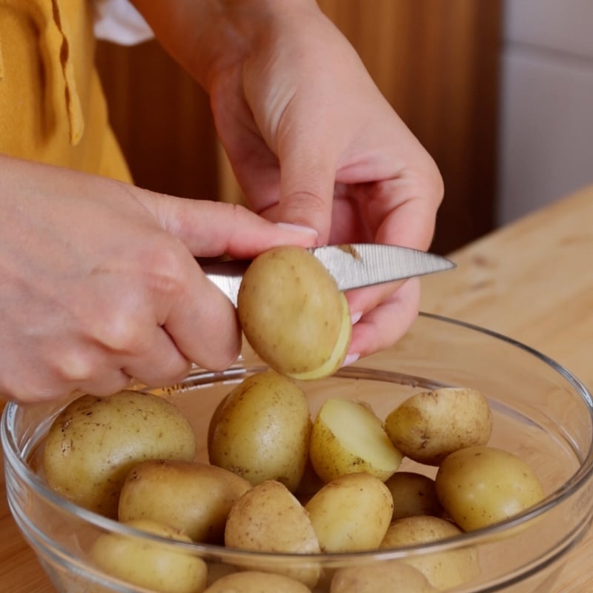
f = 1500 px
Where along the depth axis is the knife located at (345, 265), counting from the camera? 21 in
How far off is the halved potato located at (293, 313) from whoever took this picture? 20 in
At what distance from the camera does the potato located at (110, 445) appear? 20 in
How far off is pixel (75, 355) from whoever took this picture? 20 in
Along the viewing direction, how far away is pixel (190, 314)? 20 in
